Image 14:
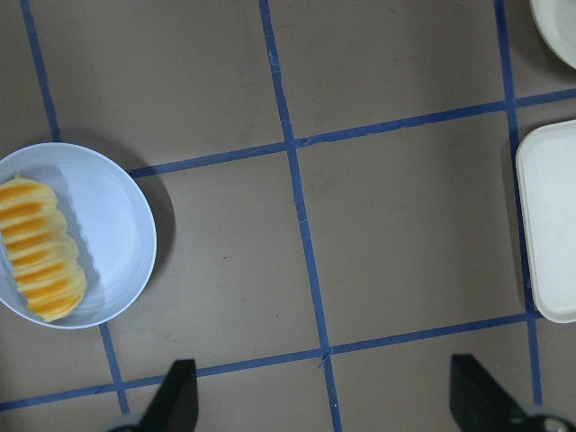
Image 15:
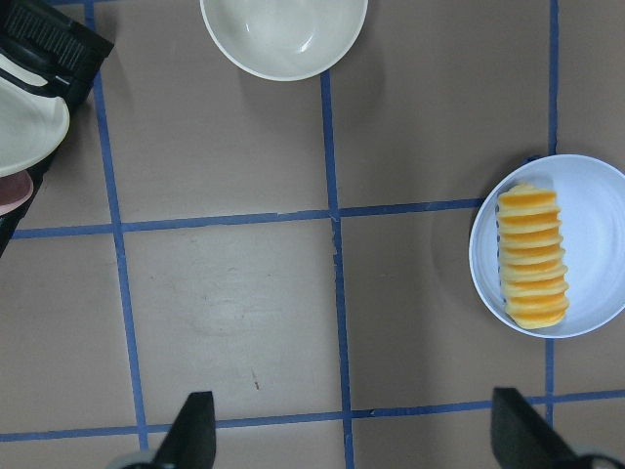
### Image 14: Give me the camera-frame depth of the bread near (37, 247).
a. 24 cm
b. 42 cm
b.

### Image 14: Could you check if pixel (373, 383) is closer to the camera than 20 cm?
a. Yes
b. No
b.

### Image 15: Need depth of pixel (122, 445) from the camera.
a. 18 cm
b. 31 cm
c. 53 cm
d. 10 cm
c.

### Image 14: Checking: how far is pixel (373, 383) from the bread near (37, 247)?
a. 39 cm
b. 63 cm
a.

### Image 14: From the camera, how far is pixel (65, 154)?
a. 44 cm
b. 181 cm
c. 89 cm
a.

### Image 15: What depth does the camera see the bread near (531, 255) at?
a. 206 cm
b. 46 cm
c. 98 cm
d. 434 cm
b.

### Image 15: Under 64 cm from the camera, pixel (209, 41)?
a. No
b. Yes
b.

